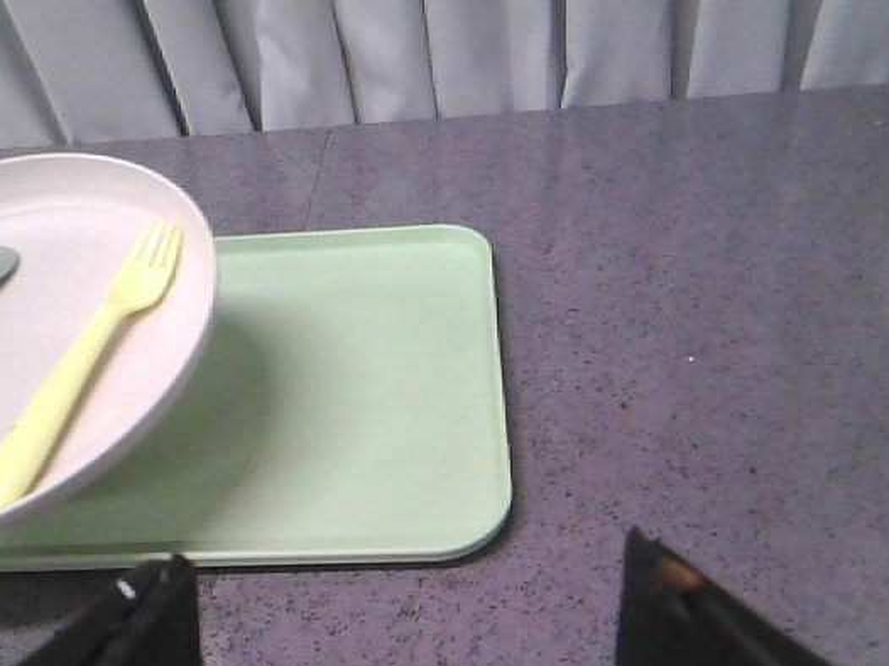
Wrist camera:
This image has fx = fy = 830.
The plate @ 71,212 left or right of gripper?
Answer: left
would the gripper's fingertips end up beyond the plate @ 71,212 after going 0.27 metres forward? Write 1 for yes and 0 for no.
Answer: 0
